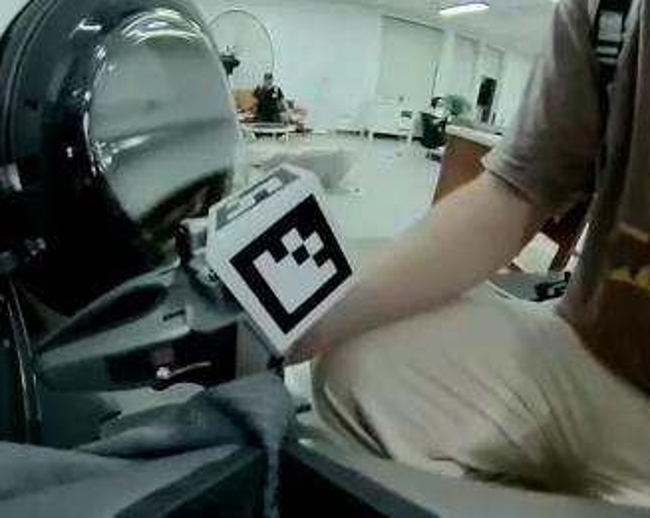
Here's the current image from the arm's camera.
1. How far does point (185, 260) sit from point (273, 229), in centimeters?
7.2
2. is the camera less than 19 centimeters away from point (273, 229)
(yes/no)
yes
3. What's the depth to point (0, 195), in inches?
6.0
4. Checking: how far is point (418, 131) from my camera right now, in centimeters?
606.5
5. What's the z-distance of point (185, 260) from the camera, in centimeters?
16.8
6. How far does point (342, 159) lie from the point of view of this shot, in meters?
2.640
